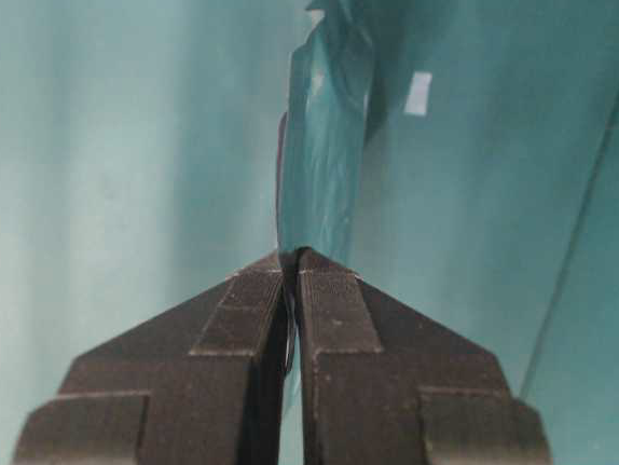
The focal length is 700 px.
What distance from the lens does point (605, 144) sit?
1.024ft

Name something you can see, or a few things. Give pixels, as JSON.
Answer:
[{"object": "thin foil", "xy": [322, 136]}]

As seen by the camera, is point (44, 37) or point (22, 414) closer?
point (44, 37)

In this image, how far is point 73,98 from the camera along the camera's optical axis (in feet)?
0.983

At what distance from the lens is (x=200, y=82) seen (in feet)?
0.974

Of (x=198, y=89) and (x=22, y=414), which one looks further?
(x=22, y=414)

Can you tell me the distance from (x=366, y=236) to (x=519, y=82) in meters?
0.096

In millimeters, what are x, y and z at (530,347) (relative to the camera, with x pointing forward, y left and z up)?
(361, -114, -60)

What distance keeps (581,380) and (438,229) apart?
12.4cm

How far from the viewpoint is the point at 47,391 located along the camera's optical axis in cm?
37.3

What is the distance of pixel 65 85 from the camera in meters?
0.297

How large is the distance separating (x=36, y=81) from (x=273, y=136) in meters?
0.102

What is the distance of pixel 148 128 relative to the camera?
12.04 inches

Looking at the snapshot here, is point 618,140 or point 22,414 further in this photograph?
point 22,414

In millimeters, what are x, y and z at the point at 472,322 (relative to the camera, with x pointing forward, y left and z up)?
(354, -82, -45)

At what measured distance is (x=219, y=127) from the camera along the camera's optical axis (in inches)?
12.05

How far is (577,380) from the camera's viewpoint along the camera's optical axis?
1.218 ft

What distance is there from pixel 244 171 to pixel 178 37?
64 millimetres
